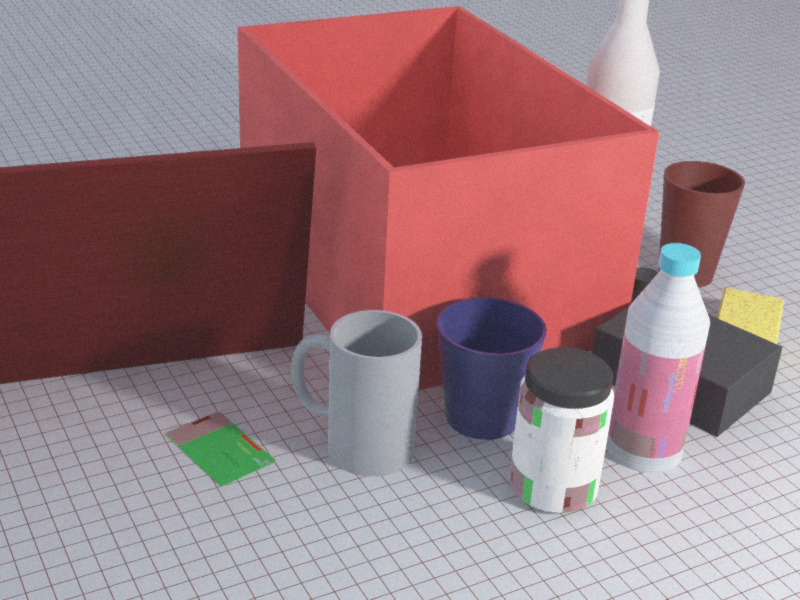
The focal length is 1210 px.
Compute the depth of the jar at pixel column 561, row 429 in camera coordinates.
About 89.9 cm.
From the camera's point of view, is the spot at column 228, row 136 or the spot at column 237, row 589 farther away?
The spot at column 228, row 136.
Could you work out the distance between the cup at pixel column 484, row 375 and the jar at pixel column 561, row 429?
About 10.2 cm.
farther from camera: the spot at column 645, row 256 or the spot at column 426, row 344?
The spot at column 645, row 256.
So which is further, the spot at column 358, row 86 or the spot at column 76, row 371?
The spot at column 358, row 86.
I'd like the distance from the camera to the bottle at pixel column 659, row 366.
About 94.4 cm.
